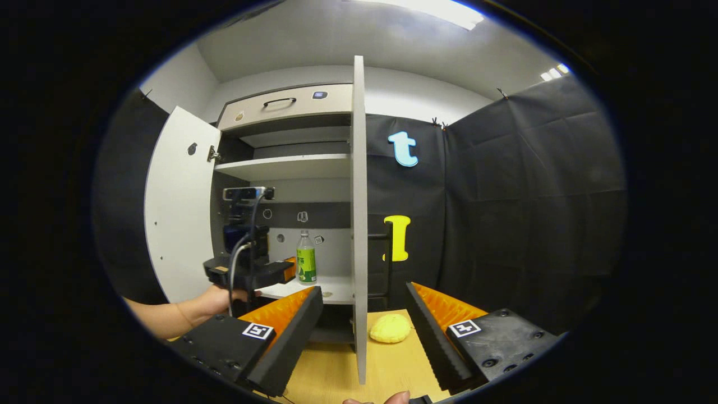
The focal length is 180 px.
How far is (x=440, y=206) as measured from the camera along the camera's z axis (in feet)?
3.625

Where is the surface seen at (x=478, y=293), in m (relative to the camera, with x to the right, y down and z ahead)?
(0.670, 0.559, 0.749)

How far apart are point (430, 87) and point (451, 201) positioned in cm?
155.0

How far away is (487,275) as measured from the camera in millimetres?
723

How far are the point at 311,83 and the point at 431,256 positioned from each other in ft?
4.020

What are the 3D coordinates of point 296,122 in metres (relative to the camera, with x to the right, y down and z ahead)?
(-0.203, -0.305, 0.492)

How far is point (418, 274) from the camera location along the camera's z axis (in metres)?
1.071

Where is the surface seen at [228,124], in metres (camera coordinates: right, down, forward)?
(-0.447, -0.315, 0.426)

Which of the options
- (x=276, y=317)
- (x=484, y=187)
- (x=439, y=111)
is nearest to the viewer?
(x=276, y=317)

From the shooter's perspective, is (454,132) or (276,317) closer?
(276,317)

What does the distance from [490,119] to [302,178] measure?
3.537 ft

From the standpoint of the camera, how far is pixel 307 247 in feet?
1.864

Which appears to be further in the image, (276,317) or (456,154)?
(456,154)

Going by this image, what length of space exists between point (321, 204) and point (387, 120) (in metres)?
0.836

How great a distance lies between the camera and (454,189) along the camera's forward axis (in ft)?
3.449

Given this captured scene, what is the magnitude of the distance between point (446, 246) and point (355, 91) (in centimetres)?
114.4

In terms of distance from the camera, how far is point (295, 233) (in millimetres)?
741

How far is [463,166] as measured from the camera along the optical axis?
38.35 inches

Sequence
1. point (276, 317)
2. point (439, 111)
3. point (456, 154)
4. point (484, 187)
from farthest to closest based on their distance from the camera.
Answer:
point (439, 111)
point (456, 154)
point (484, 187)
point (276, 317)

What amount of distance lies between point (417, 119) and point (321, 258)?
130.2 centimetres

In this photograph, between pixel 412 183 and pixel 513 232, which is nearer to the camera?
pixel 513 232

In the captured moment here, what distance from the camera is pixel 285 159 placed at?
46.3 centimetres

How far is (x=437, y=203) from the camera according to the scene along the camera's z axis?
3.622 feet
